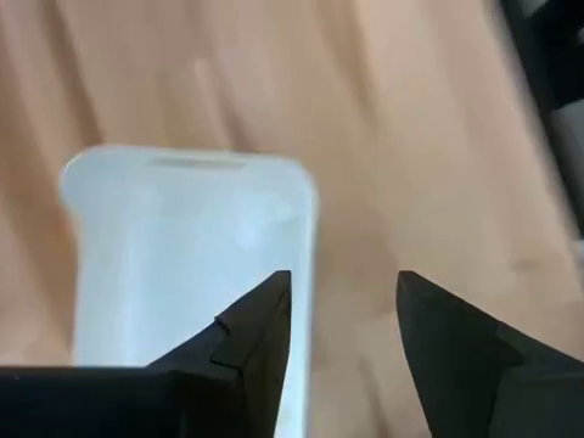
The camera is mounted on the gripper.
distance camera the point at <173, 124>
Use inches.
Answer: 12.1 in
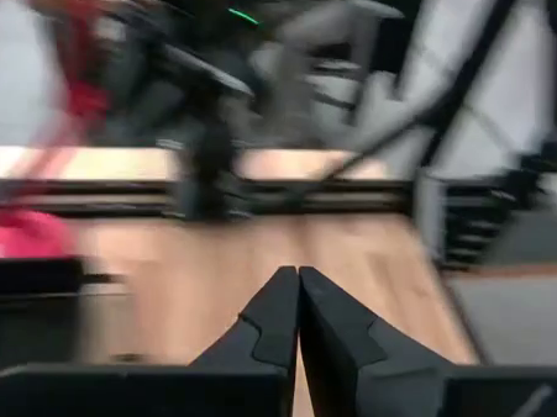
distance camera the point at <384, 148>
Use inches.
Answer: 25.8 in
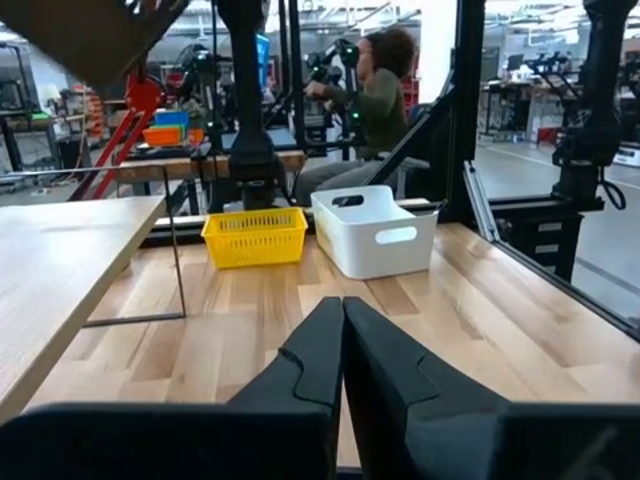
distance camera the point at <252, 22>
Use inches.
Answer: 26.8 in
